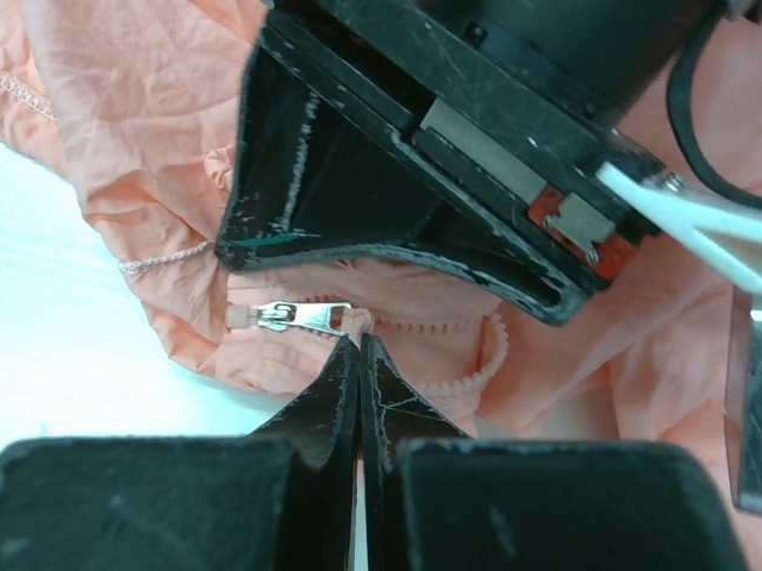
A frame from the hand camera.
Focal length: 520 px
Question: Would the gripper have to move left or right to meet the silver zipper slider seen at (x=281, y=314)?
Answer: left

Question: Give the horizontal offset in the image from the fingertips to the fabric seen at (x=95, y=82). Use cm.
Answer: left: 8.4 centimeters

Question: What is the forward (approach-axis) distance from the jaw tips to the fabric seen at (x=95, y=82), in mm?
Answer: 71 millimeters

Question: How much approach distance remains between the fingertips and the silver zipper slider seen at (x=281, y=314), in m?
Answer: 0.017 meters

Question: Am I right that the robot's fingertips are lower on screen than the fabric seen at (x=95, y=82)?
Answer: yes

